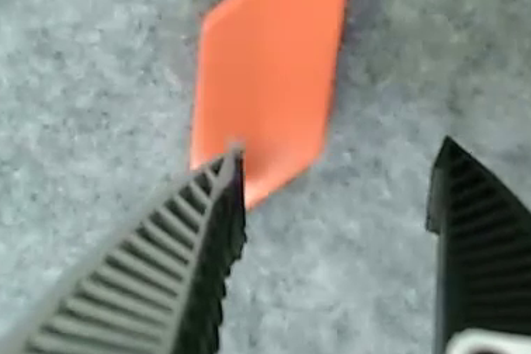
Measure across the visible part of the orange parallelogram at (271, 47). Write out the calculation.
Real size ≈ 2.5 cm
Endpoints: (200, 36), (336, 57)
Size in pixels = √((336 - 200)² + (57 - 36)²) = 138 px
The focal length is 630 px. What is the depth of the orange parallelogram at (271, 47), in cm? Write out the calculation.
Distance from the camera = focal length × real size / size in pixels = 630 × 2.5 / 138 = 11.4 cm
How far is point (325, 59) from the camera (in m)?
0.12
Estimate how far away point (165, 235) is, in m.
0.10
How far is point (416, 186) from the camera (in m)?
0.13
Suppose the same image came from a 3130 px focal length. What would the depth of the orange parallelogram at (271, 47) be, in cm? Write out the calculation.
Distance from the camera = focal length × real size / size in pixels = 3130 × 2.5 / 138 = 56.7 cm
